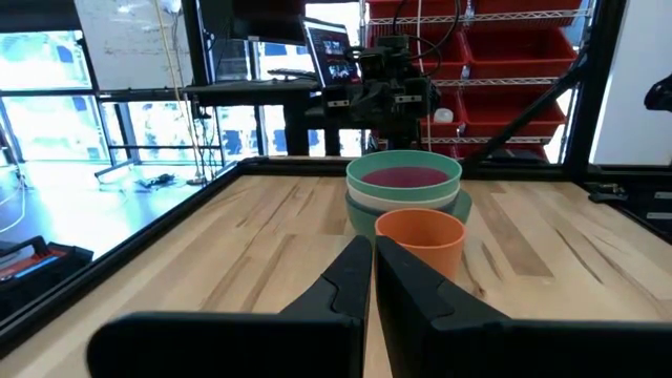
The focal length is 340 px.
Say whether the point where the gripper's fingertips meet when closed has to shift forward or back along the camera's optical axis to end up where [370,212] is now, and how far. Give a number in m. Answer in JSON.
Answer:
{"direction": "forward", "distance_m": 0.311}

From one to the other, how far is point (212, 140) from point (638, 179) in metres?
3.392

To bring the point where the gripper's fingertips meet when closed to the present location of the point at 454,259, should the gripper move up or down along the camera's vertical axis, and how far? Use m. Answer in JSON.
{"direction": "down", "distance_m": 0.039}

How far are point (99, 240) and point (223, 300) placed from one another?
252.8 cm

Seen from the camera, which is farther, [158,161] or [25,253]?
[158,161]

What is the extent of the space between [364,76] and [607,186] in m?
0.532

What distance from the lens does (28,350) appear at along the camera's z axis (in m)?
0.312

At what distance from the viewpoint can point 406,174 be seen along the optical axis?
514 mm

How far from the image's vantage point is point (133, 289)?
394 mm

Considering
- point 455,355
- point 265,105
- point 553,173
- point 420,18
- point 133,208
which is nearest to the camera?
point 455,355

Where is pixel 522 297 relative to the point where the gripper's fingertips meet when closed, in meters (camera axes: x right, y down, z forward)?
(0.190, 0.096, 0.258)

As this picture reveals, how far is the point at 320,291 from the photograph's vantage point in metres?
0.068

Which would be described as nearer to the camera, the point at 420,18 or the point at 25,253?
the point at 25,253

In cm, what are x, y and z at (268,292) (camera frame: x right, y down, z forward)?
(-8.1, 11.4, 38.6)

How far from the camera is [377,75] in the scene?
1.906 feet

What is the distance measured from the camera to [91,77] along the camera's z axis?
3282mm

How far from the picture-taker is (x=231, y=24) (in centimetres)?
107.2

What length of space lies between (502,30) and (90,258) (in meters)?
2.334

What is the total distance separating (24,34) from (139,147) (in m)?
1.422

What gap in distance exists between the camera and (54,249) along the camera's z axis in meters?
1.341

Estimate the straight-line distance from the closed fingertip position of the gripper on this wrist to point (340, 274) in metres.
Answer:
0.035

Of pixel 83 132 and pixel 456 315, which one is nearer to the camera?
pixel 456 315

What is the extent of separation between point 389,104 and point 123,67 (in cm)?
343.1

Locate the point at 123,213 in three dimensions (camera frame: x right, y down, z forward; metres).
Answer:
(-1.796, 0.179, 2.807)

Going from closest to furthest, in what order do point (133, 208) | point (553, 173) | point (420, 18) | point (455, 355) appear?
1. point (455, 355)
2. point (553, 173)
3. point (420, 18)
4. point (133, 208)

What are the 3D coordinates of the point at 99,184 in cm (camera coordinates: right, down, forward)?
(-248.6, -8.2, 348.9)

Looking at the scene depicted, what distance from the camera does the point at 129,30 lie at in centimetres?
298.1
